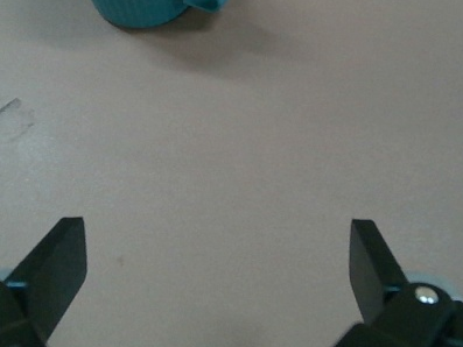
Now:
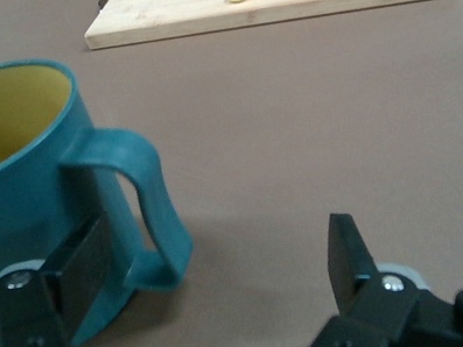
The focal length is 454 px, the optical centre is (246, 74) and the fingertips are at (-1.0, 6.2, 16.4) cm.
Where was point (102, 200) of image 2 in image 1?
out of view
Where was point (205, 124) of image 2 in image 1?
out of view
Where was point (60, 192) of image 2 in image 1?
out of view
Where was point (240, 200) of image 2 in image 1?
out of view
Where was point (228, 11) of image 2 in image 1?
out of view
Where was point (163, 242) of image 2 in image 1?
out of view
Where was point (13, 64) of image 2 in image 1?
out of view
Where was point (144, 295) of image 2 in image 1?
[193, 10]
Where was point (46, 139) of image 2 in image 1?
out of view
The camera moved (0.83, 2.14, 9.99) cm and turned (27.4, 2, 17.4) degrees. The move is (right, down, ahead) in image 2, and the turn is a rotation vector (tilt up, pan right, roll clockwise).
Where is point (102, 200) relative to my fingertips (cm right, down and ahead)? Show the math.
In image 1: out of view, so can't triangulate
Depth by eye ≈ 17.2 cm
Right of the camera = (x - centre x) · depth / focal length = (102 - 246) · 17.2 / 454 = -5.5 cm
Down from the camera = (y - centre y) · depth / focal length = (200 - 74) · 17.2 / 454 = 4.8 cm
From the fingertips = (right, down, depth) - fingertips = (-5.5, 4.8, 17.2) - (-1.0, 6.2, 16.4) = (-4.5, -1.4, 0.8) cm
Would the fingertips close on that exact spot? maybe
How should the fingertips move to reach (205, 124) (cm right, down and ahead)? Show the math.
In image 1: out of view, so can't triangulate
Depth by eye ≈ 29.5 cm
Right of the camera = (x - centre x) · depth / focal length = (205 - 246) · 29.5 / 454 = -2.7 cm
Down from the camera = (y - centre y) · depth / focal length = (124 - 74) · 29.5 / 454 = 3.2 cm
From the fingertips = (right, down, depth) - fingertips = (-2.7, 3.2, 29.5) - (-1.0, 6.2, 16.4) = (-1.7, -3.0, 13.1) cm
Would the fingertips close on that exact spot? no
